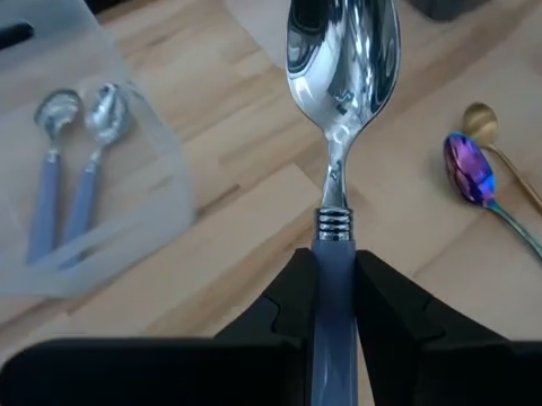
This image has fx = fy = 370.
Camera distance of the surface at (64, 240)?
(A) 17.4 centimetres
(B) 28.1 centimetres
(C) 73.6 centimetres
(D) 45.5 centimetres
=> (B) 28.1 centimetres
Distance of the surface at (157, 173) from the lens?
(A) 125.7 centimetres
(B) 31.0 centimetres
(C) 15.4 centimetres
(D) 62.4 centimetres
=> (B) 31.0 centimetres
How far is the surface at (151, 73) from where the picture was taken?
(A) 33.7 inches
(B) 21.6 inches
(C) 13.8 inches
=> (C) 13.8 inches
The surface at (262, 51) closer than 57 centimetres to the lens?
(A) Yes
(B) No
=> (A) Yes
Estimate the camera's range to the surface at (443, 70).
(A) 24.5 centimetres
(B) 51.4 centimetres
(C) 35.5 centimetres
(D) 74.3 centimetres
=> (C) 35.5 centimetres
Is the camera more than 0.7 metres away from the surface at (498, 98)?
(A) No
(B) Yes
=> (A) No
